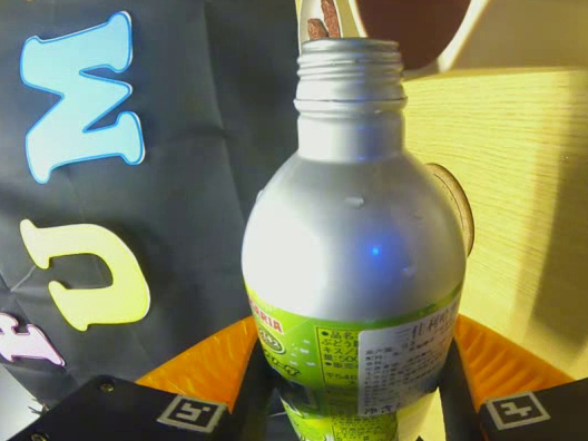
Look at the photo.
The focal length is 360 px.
the spot at <143, 251>/the bottle located at <352, 245> farther from lens: the spot at <143, 251>
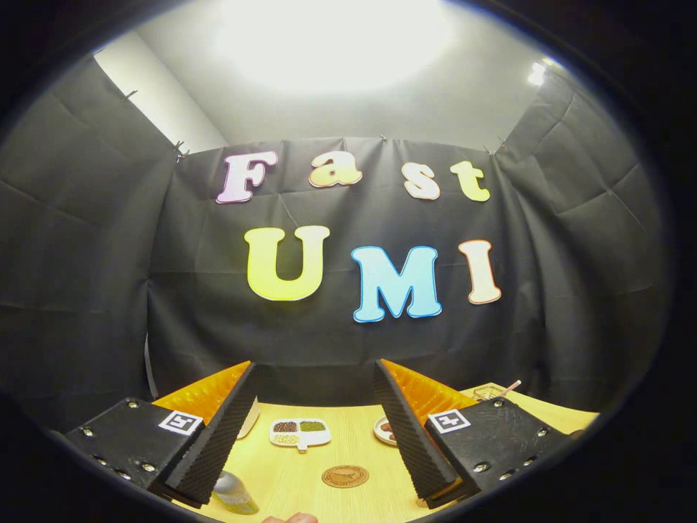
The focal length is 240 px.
the spot at <290, 402>/the small plate located at <384, 434> farther from lens: the spot at <290, 402>
